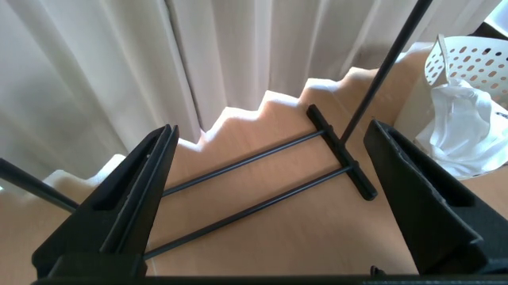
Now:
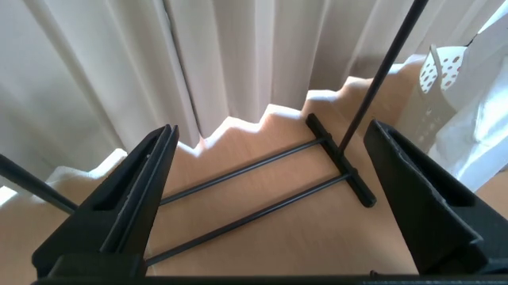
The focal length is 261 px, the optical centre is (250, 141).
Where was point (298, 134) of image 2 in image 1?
[298, 124]
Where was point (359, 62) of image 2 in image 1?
[362, 52]
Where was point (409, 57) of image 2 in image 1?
[412, 45]
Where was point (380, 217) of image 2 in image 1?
[380, 211]
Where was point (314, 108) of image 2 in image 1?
[314, 97]
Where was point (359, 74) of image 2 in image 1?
[363, 65]
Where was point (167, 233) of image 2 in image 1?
[165, 227]
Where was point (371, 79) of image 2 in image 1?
[374, 70]
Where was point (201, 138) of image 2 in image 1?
[201, 132]
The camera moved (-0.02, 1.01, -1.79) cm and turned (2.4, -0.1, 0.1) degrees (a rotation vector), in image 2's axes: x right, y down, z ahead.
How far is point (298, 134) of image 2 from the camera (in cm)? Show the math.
Match in image 1: (298, 124)
Lens distortion: small
Without the rotation = (298, 124) rotated by (-2.4, 0.1, -0.1) degrees = (298, 135)
Disparity in y = 135 - 134 = 1 px, too small to triangulate
Depth by eye ≈ 103.4 cm
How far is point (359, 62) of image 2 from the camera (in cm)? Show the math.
Match in image 1: (362, 52)
Lens distortion: small
Without the rotation = (362, 52) rotated by (-2.4, 0.1, -0.1) degrees = (361, 64)
Disparity in x = 361 - 359 = 2 px, too small to triangulate
Depth by eye ≈ 109.2 cm
